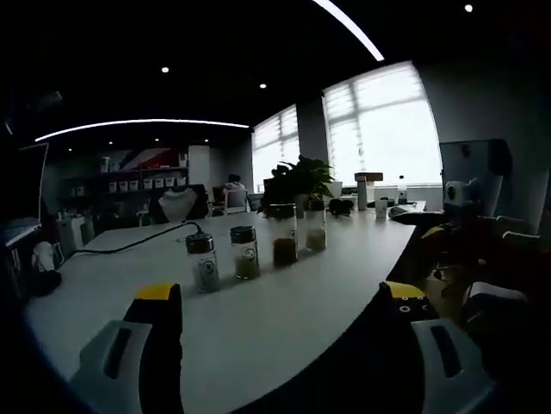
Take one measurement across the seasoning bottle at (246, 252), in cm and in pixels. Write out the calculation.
Physical size ≈ 4.2 cm
Opposite edges: (233, 254), (257, 251)
Size in the image = √((257 − 233)² + (254 − 251)²) = 24 px
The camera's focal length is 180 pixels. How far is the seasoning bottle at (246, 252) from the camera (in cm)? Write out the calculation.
Depth = focal length × physical size ÷ size in the image = 180 × 4.2 ÷ 24 = 31.5 cm
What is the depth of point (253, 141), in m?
4.389
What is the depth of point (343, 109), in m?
2.417
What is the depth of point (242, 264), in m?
0.292
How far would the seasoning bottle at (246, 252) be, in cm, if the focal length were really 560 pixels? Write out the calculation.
Depth = focal length × physical size ÷ size in the image = 560 × 4.2 ÷ 24 = 98.0 cm
